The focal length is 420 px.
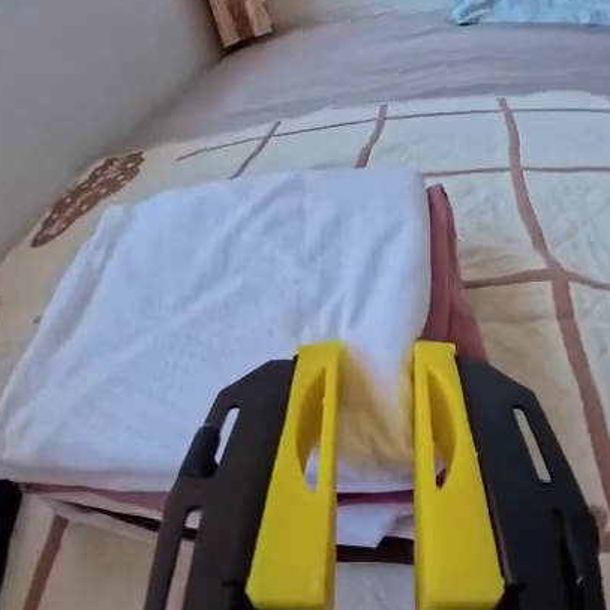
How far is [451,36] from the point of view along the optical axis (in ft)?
3.924

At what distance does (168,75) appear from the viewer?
144.5 centimetres

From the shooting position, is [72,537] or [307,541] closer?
[307,541]

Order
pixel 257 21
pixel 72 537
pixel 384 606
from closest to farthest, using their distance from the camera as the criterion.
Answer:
pixel 384 606
pixel 72 537
pixel 257 21

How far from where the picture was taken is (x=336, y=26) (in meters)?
1.689

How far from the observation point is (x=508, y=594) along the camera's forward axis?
0.054 meters

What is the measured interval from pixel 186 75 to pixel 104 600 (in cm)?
174.2

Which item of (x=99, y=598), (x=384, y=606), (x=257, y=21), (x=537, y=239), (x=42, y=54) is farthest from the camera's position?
(x=257, y=21)

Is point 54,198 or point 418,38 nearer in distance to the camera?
point 54,198

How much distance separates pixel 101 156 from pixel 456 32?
1.208 metres

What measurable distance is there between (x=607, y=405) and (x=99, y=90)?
4.798 feet

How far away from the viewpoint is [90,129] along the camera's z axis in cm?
113.3

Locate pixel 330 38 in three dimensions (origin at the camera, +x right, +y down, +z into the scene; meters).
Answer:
(0.073, -1.050, 1.488)

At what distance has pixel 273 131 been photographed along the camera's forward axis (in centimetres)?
82.7

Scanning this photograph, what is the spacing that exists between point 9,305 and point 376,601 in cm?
72.8

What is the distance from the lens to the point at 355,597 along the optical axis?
0.219 meters

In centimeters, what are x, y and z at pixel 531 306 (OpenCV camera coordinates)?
(19.7, -0.2, 33.5)

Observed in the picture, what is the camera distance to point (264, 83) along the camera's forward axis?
1178 mm

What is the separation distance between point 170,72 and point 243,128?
837 mm

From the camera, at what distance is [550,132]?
22.26 inches

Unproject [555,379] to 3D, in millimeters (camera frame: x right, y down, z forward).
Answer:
(191, 54, 281)

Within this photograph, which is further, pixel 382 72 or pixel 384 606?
pixel 382 72

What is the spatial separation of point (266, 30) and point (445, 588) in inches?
83.84
